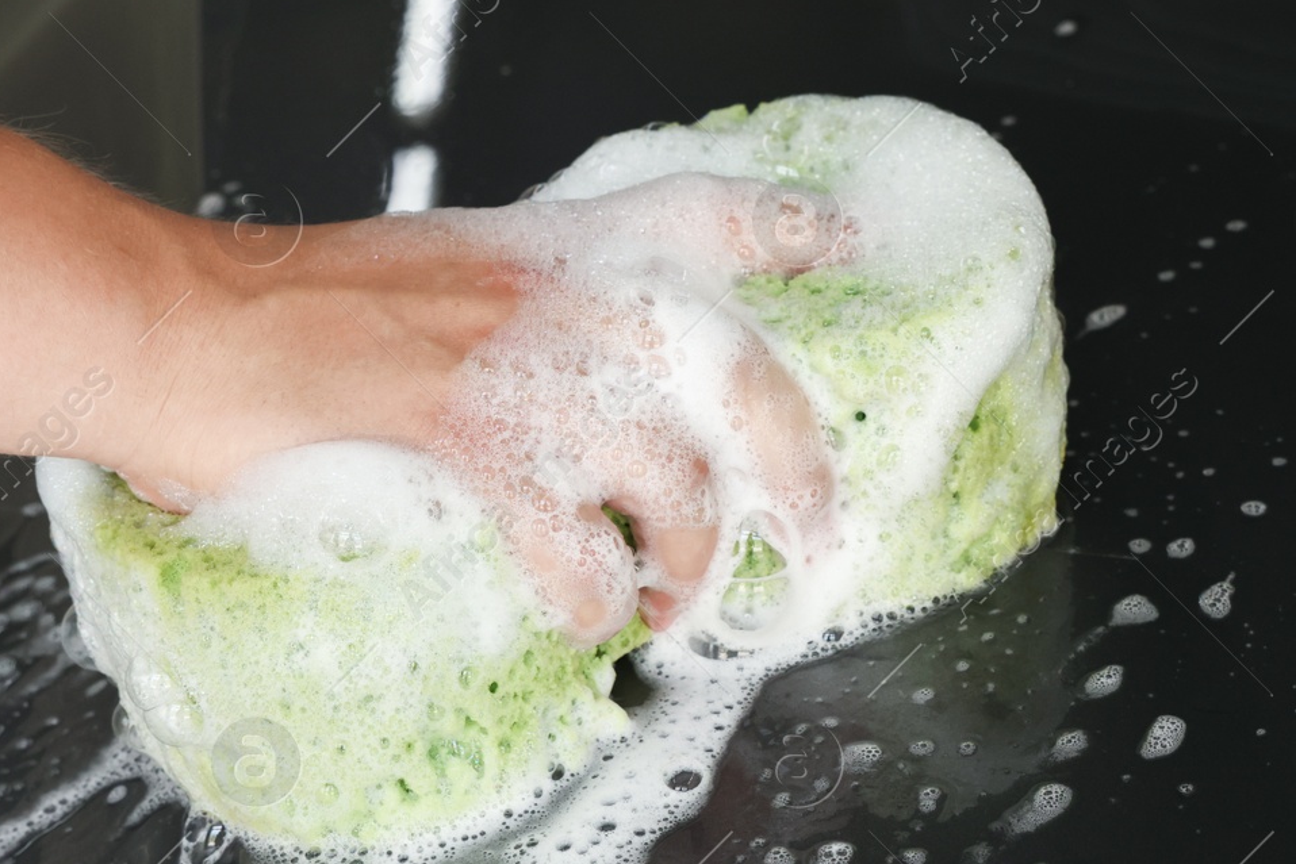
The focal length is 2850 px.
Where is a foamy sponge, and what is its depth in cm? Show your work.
Pixel: (420, 590)
Edge pixels: (144, 737), (1053, 252)
Size in the image = √((1053 - 144)² + (737 - 252)²) = 1030 px
Physical size ≈ 20.0 cm
Distance = focal length · physical size / size in the image = 2850 · 20.0 / 1030 = 55.3 cm
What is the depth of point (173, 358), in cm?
52.4
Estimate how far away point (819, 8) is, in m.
0.705
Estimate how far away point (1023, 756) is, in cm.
54.0
